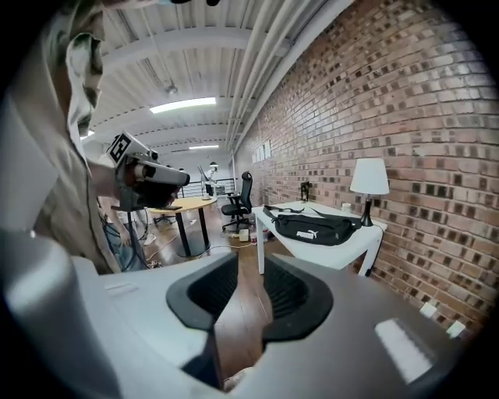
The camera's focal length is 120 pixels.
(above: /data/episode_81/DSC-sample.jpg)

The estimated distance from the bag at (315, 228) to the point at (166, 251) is 2.1 metres.
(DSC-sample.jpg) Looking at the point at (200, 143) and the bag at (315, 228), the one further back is the point at (200, 143).
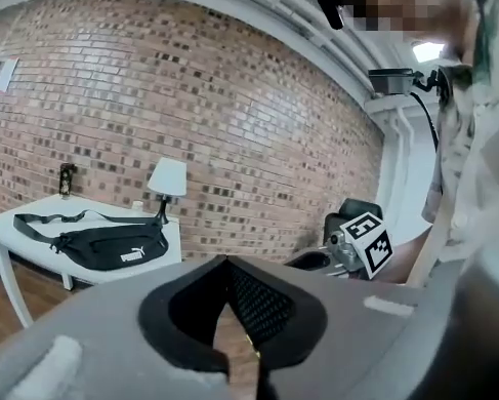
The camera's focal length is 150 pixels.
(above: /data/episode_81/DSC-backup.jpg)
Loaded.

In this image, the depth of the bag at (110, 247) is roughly 0.4 metres.
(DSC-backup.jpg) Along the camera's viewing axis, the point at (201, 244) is 1.1 metres out.
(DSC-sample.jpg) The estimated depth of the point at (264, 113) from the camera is 2.0 metres.
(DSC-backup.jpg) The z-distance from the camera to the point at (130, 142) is 0.7 metres.
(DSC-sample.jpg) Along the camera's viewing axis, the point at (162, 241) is 1.9 metres out.
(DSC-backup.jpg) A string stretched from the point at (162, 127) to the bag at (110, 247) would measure 0.7 metres.
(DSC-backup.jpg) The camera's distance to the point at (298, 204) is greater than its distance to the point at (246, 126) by 0.4 metres.
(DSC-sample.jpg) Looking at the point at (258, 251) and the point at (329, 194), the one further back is the point at (258, 251).
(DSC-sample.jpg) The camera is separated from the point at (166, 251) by 1.6 metres.
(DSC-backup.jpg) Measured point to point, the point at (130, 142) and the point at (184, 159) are 0.3 metres apart.
